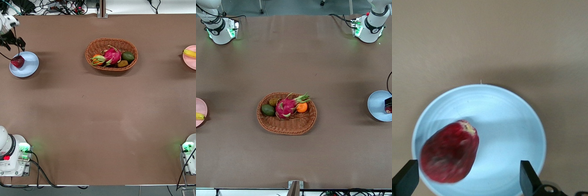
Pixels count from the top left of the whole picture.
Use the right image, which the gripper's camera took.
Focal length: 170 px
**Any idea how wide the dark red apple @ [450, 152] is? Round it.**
8 centimetres

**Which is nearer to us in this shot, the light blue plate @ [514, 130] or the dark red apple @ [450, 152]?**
the dark red apple

